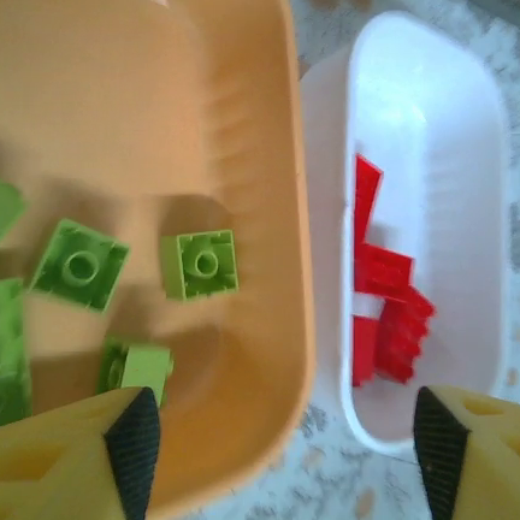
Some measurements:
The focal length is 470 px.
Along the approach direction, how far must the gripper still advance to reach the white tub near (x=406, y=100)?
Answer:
The white tub near (x=406, y=100) is 29.4 cm ahead.
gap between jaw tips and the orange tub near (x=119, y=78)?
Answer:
approx 19.1 cm
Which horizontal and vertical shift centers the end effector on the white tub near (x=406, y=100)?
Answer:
Move 9.5 cm right and 1.0 cm up.
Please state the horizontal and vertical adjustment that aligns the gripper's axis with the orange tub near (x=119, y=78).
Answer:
Move 7.9 cm left and 4.2 cm up.
